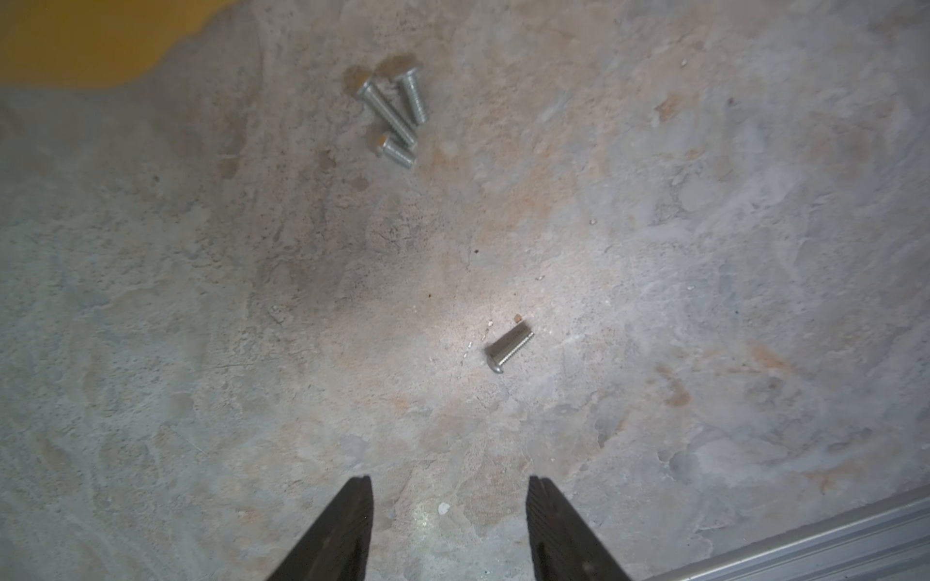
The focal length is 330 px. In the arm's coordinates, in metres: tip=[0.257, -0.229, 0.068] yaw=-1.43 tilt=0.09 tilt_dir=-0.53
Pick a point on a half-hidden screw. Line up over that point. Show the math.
Half-hidden screw: pixel (389, 148)
Spot straight below the gripper: (448, 367)
Gap right in the image ≈ -0.019 m
Gap up in the image ≈ 0.086 m
Image right, in the arm's axes = (cos(yaw), sin(yaw)) = (cos(-1.43), sin(-1.43)) = (0.140, -0.990)
Image up, in the arm's axes = (-sin(yaw), cos(yaw)) = (0.990, 0.140)
Move = gap right × image right + gap up × image up = -0.019 × (0.140, -0.990) + 0.086 × (0.990, 0.140) = (0.082, 0.031) m
Goal = tip + move = (0.257, -0.229) + (0.082, 0.031) = (0.339, -0.198) m
Distance to move = √(0.082² + 0.031²) = 0.088 m
Lined up already (within 0.02 m)? 0.088 ≥ 0.02, so no
